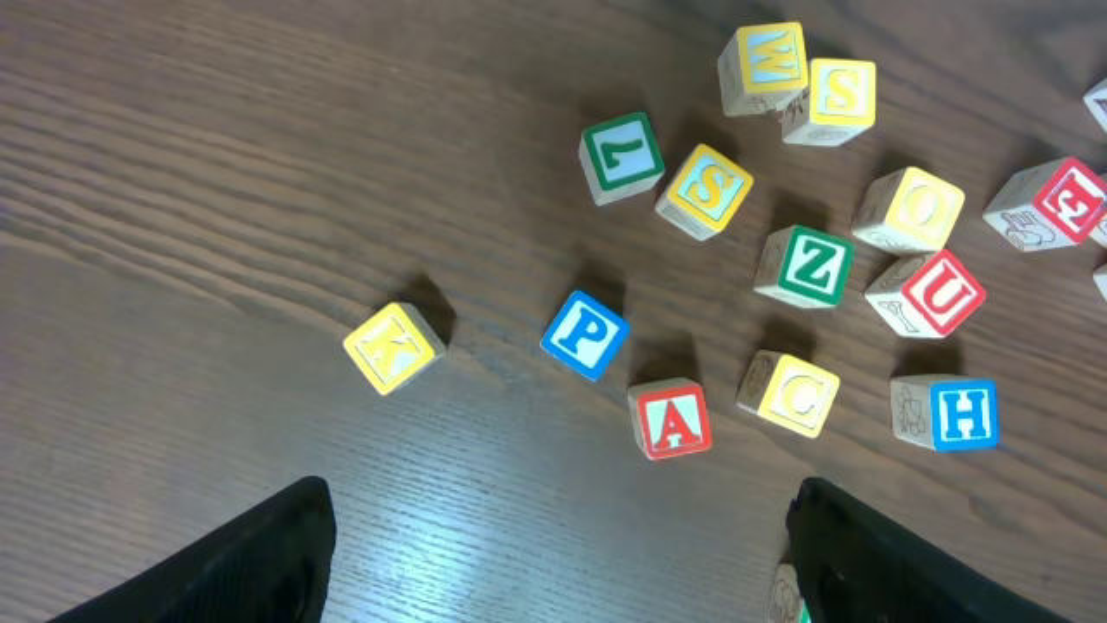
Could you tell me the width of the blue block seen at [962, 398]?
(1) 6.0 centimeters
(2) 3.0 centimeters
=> 2
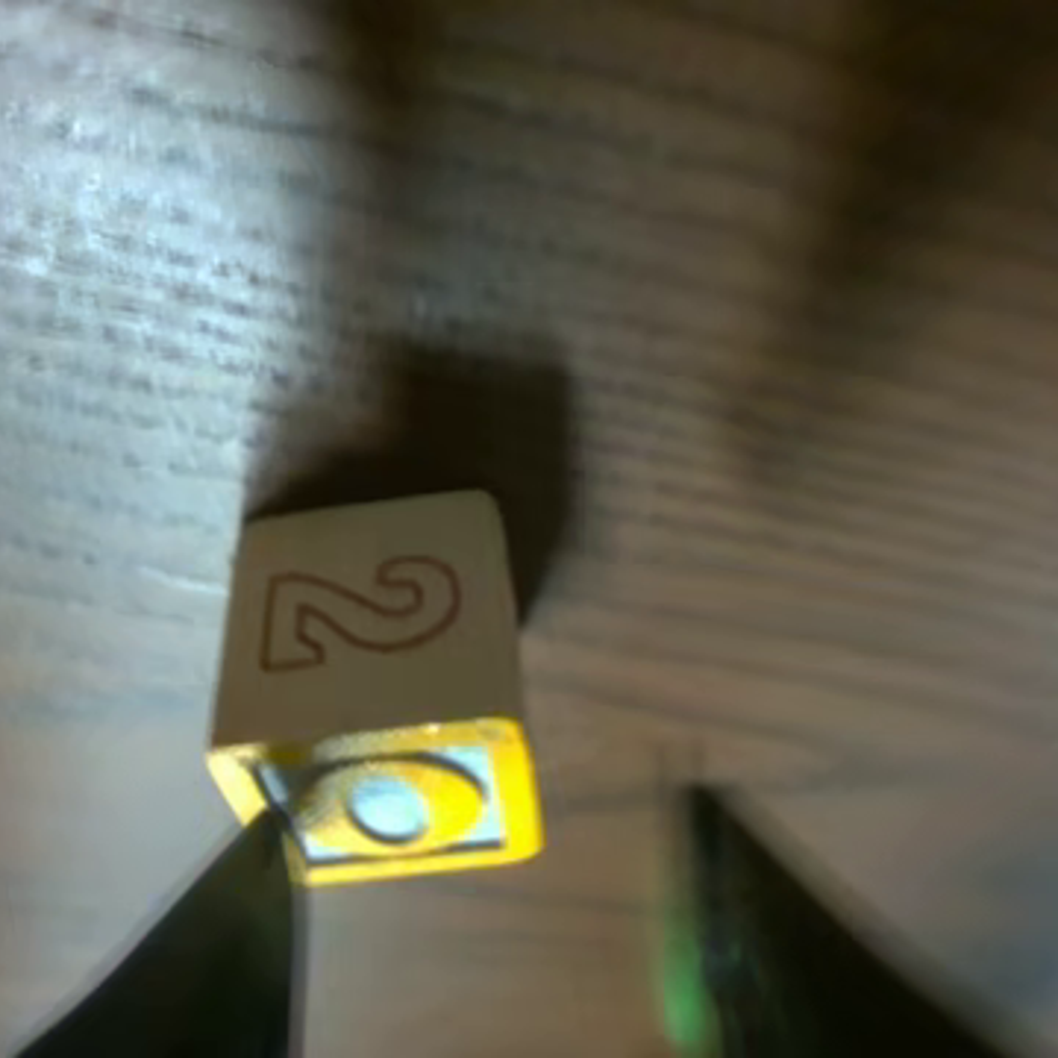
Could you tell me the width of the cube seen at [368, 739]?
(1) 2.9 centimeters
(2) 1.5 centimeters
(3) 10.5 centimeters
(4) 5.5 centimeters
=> 1
